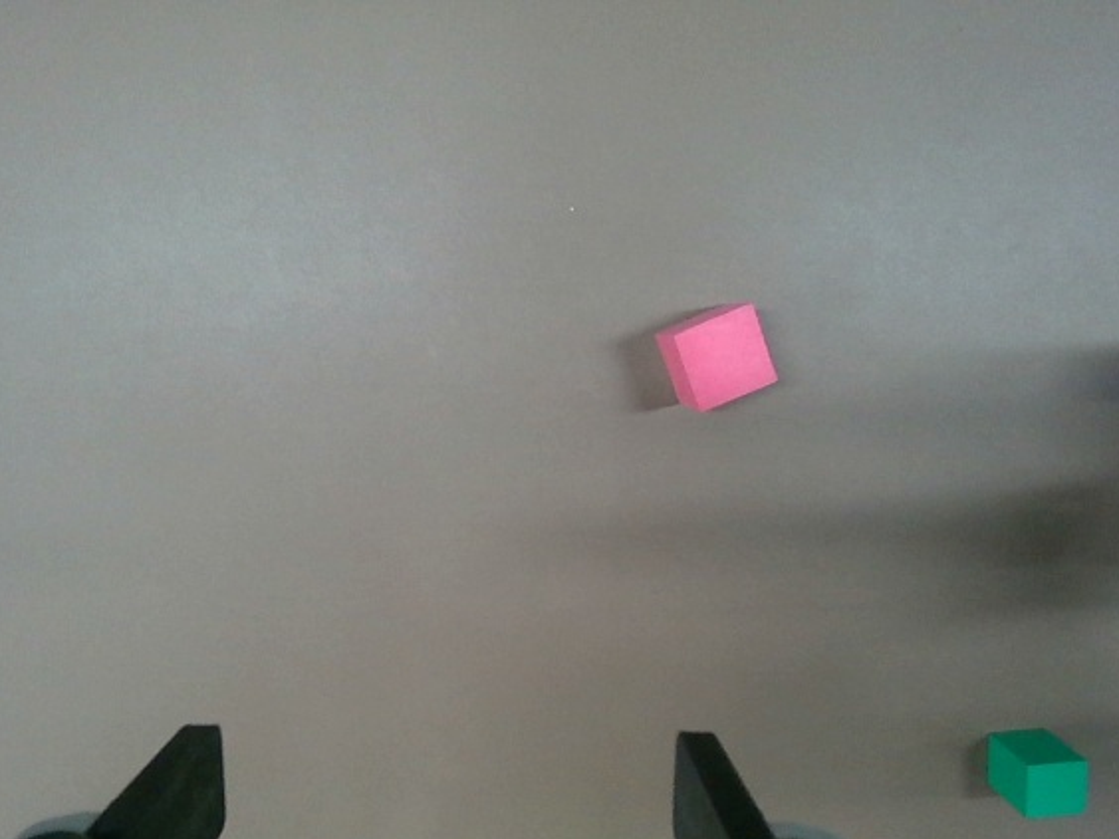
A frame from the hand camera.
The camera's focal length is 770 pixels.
To list the green cube seen at x=1036, y=772 after the pink foam cube seen at x=715, y=352 when naming things across the image from one edge to the other, which edge, right or left, do you begin at?
Left
With the photo rotated by two full turns, is the pink foam cube seen at x=715, y=352 to the right or left of the green cube seen at x=1036, y=772?
Left
